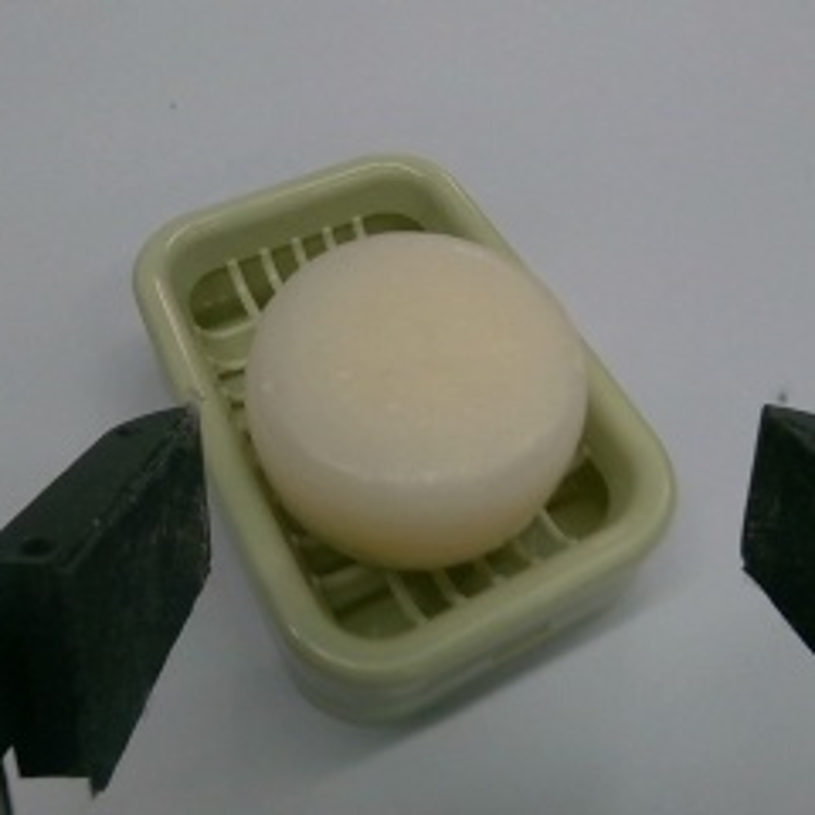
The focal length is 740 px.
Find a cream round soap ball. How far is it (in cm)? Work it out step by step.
Pixel: (415, 361)
Endpoints: (249, 402), (585, 402)
Size in pixels = 585 - 249 = 336 px
Physical size ≈ 6.4 cm
Depth = focal length * physical size / size in pixels = 740 * 6.4 / 336 = 14.1 cm
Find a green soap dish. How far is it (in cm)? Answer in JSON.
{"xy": [405, 646], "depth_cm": 12.7}
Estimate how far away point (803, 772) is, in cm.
14.6
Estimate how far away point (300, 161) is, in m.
0.235
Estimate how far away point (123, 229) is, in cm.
21.8
